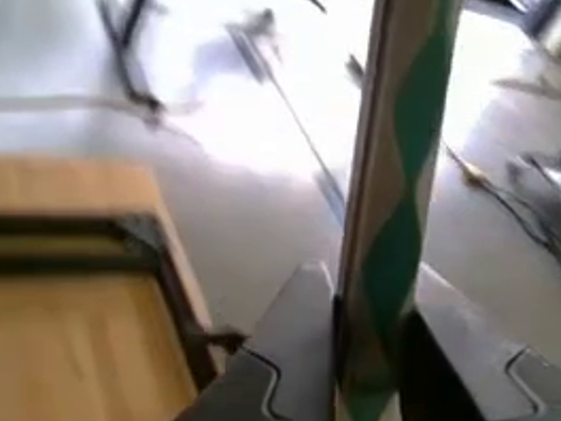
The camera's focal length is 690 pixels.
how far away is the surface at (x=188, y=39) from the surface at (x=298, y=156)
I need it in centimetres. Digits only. 80.5
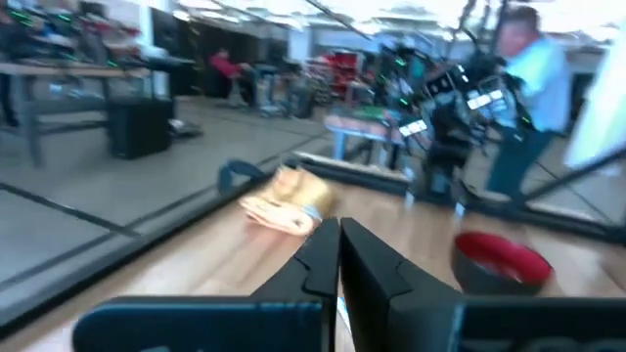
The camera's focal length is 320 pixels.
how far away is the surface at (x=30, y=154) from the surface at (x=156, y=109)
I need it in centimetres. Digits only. 115.3
